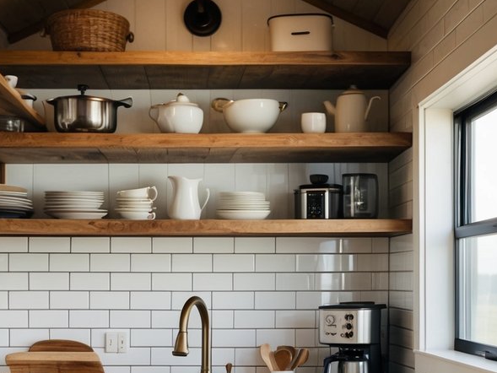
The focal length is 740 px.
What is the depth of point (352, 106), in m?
2.891
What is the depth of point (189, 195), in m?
2.904
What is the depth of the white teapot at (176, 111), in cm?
283.4
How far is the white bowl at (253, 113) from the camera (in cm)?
285.9
